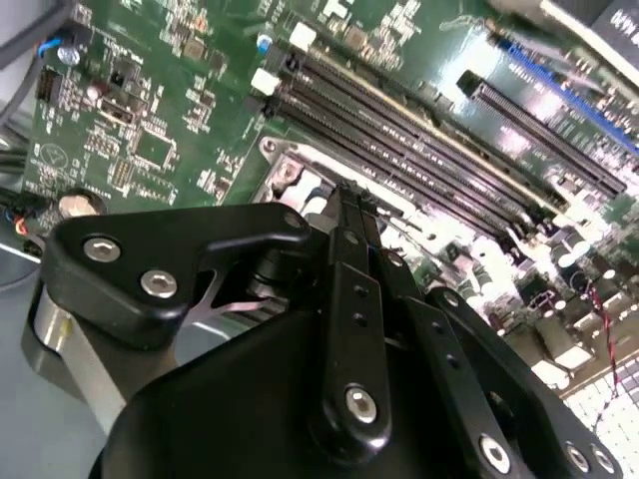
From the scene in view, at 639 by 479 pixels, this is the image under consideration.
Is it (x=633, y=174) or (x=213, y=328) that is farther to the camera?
(x=213, y=328)

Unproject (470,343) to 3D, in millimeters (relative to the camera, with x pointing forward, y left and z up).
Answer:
(103, -40, -28)

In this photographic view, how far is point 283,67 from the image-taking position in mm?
144

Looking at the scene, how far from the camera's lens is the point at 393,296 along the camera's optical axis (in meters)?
0.10

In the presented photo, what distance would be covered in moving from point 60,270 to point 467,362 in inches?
3.19

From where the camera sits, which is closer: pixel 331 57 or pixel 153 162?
pixel 331 57

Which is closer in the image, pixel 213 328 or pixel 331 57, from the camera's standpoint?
pixel 331 57

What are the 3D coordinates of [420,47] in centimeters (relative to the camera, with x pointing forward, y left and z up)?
(15.5, -4.0, 7.5)

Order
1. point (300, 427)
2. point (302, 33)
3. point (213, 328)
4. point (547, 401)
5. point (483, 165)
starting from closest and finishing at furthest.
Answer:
1. point (300, 427)
2. point (547, 401)
3. point (302, 33)
4. point (483, 165)
5. point (213, 328)

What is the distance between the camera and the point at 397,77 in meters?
0.16

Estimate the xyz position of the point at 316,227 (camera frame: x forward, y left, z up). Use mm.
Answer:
(126, 1, 3)

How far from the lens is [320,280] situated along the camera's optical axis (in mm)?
102

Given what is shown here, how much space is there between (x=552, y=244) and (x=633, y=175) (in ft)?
0.16

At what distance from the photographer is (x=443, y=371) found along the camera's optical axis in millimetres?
77

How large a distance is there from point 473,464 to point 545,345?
20.0cm

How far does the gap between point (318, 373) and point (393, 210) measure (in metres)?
0.14

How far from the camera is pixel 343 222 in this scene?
0.435 feet

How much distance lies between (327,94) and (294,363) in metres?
0.12

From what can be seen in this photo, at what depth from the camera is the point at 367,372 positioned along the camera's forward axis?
0.07 m

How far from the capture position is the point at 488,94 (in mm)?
155

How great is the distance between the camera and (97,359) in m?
0.07

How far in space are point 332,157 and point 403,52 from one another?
0.05m

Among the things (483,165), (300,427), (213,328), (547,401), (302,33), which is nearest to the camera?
(300,427)
